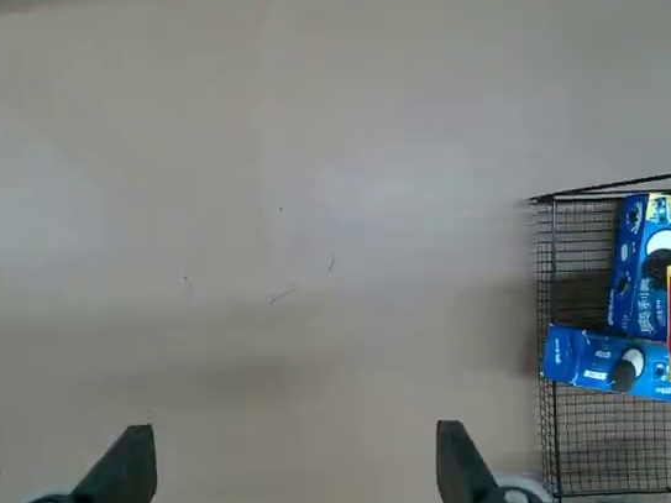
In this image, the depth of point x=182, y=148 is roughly 24.5 inches.
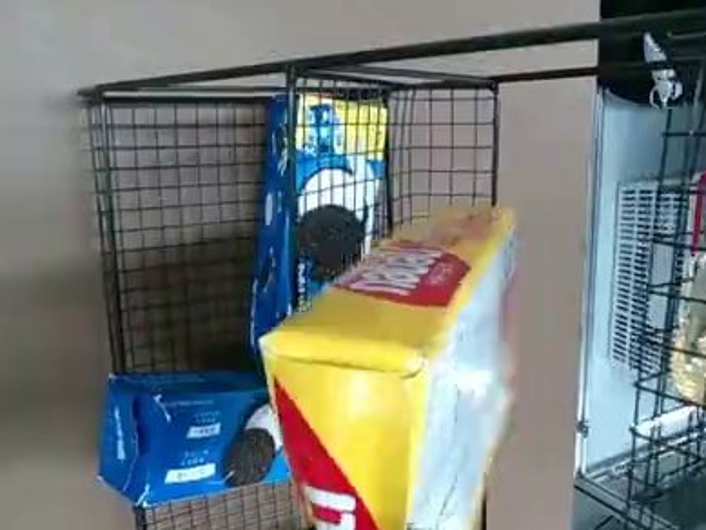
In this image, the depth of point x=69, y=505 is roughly 18.3 inches.
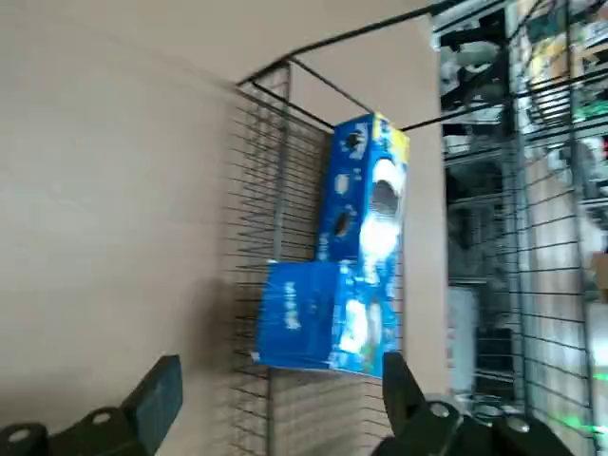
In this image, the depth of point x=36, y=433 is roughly 3.7 inches.
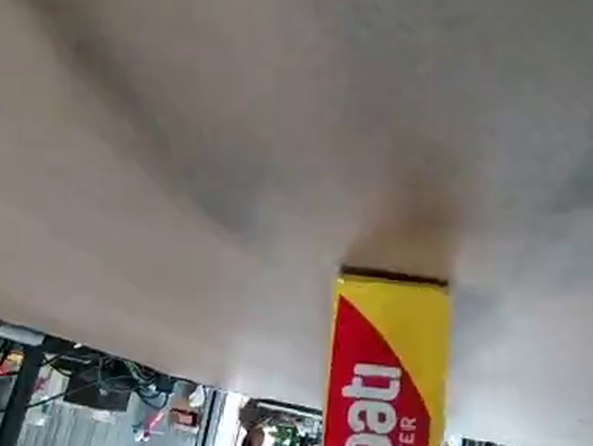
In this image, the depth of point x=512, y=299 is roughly 7.5 inches.
